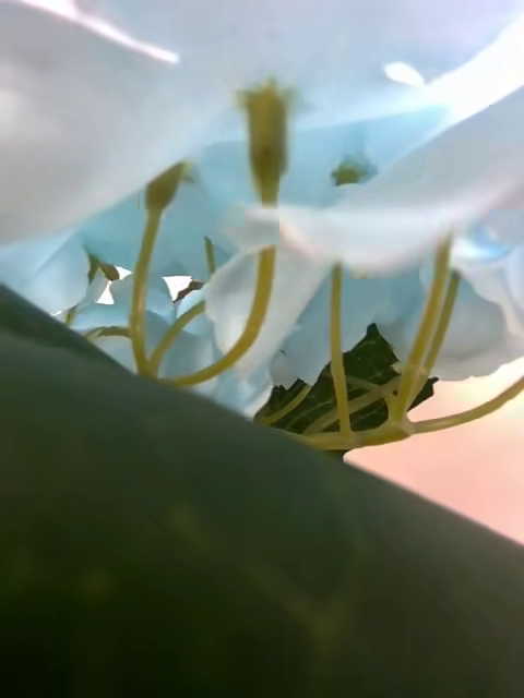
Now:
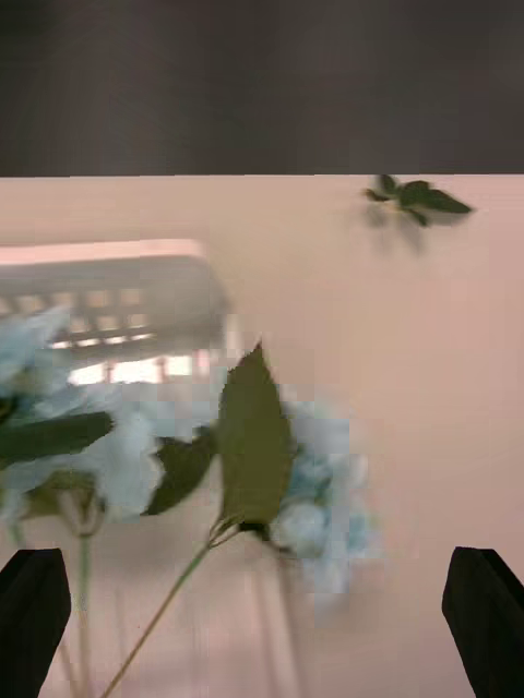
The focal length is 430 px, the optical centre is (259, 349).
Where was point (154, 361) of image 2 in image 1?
out of view
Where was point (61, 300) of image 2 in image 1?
out of view
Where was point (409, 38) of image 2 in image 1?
out of view
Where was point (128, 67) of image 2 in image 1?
out of view
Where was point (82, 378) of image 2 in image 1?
out of view
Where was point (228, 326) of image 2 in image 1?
out of view
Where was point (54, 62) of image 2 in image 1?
out of view
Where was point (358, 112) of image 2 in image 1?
out of view
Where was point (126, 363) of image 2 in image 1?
out of view
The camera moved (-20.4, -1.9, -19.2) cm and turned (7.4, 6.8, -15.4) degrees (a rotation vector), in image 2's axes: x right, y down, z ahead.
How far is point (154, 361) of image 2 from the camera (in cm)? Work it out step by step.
Same point in image 1: out of view, so can't triangulate
Depth ~ 39.4 cm
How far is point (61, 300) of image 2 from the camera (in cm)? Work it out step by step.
Same point in image 1: out of view, so can't triangulate
Depth ~ 32.7 cm
